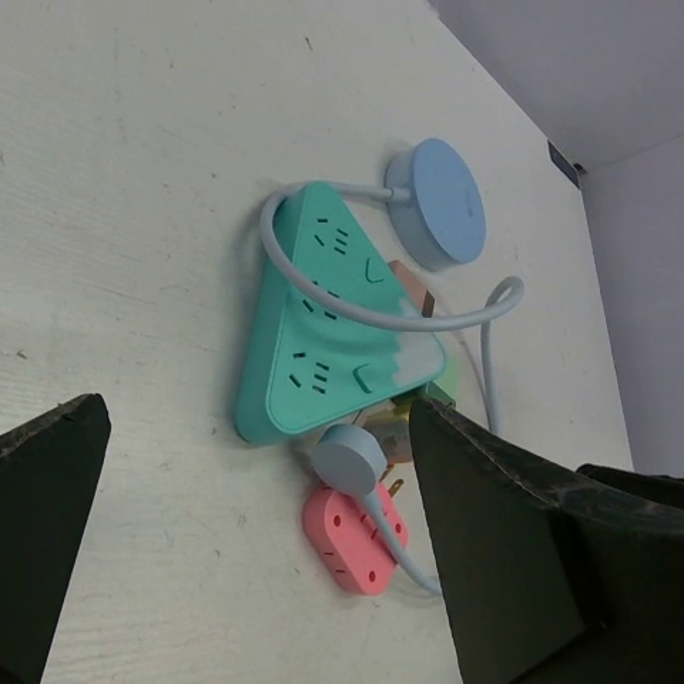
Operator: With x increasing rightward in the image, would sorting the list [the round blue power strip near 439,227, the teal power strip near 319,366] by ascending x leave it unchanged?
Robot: no
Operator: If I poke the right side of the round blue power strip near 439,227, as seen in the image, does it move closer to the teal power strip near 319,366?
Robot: yes
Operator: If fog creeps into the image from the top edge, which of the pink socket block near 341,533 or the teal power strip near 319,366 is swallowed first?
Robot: the teal power strip
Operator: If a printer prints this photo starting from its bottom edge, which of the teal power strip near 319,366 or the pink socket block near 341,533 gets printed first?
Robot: the pink socket block
